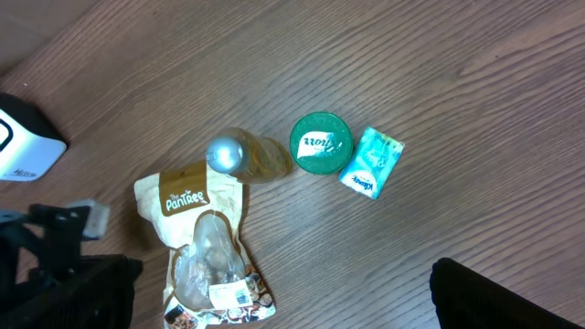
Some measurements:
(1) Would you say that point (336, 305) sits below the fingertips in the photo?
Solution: Yes.
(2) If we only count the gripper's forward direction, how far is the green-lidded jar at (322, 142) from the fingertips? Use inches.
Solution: Estimated 8.2 inches.
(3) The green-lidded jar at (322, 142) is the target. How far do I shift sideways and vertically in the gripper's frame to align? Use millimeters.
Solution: The sideways and vertical offset from the gripper's axis to the green-lidded jar at (322, 142) is 31 millimeters to the right and 33 millimeters down.
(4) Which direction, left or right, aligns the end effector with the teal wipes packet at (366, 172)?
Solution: I'm going with right.
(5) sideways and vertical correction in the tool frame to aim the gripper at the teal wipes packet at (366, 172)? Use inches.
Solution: Move 3.5 inches to the right and 3.3 inches down.
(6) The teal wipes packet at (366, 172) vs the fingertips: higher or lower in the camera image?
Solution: In the camera image, the teal wipes packet at (366, 172) appears higher than the fingertips.
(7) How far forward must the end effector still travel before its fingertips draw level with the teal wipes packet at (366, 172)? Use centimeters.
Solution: Close to 24.4 centimeters.
